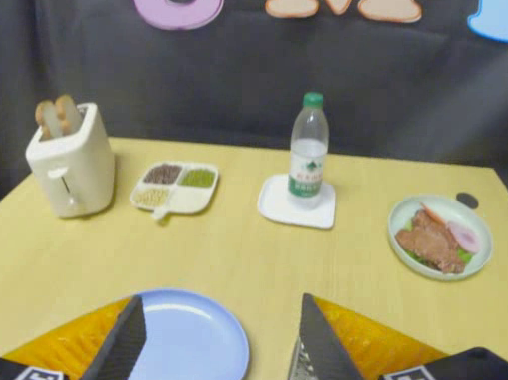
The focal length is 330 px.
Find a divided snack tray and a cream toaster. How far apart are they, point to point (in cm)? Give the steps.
Divided snack tray: at (174, 187), depth ≈ 63.1 cm
Cream toaster: at (73, 166), depth ≈ 52.0 cm
Offset in the image plane ≈ 16.8 cm
Depth offset = 63.1 − 52.0 = 11.1 cm
Total distance = √(offset in the image plane² + depth offset²) = √(16.8² + 11.1²) = 20.1 cm
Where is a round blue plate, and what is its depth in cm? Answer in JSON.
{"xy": [191, 351], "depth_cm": 34.8}
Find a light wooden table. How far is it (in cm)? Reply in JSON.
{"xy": [236, 261], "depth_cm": 48.8}
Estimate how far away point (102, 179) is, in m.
0.58
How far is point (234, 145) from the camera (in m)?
0.87
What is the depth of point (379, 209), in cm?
57.1
